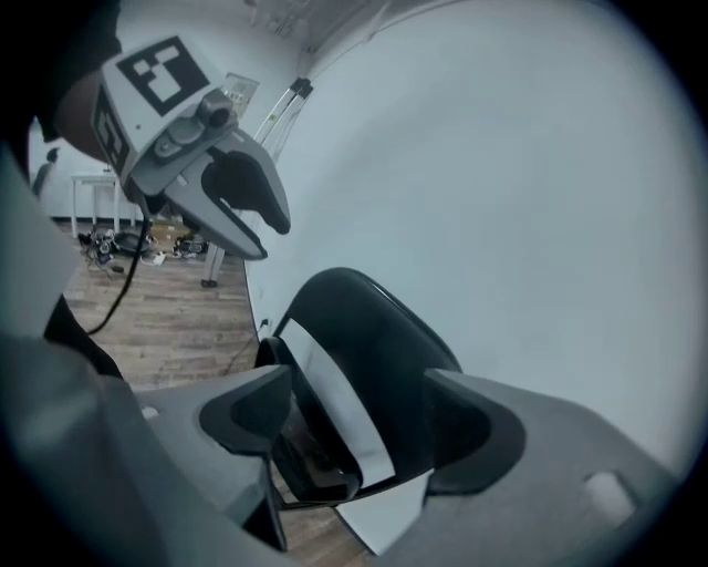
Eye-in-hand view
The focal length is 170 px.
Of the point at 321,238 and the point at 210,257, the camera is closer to the point at 321,238.
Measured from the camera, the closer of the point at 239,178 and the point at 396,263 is the point at 239,178.
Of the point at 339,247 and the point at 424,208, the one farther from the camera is the point at 339,247.
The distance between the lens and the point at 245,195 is 15 centimetres.
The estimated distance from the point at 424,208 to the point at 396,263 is 11 centimetres.
